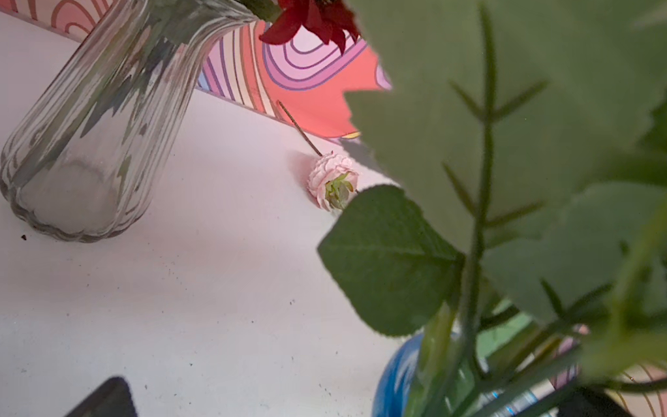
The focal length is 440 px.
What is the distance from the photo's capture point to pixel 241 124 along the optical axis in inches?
23.30

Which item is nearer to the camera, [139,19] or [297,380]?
[139,19]

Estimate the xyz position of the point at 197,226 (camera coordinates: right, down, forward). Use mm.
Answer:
(-129, 14, 425)

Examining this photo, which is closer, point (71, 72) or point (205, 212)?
point (71, 72)

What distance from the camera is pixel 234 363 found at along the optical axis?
1.183ft

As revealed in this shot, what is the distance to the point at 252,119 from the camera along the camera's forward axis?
62.1 centimetres

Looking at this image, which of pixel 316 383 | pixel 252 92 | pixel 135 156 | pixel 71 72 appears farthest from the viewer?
pixel 252 92

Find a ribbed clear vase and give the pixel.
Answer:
(95,122)

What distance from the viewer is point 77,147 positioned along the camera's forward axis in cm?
29.2

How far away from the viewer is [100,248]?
1.132ft

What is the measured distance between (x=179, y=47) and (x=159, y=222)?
18.0 centimetres

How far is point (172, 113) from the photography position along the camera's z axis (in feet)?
0.989

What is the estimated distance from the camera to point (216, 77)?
24.51 inches

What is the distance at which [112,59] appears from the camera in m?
0.265

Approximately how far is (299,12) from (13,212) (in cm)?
26.5

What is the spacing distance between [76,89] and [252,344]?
0.227 metres

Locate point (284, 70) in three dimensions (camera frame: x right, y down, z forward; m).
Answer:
(-0.074, -0.201, 0.660)

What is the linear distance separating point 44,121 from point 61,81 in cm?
2.8
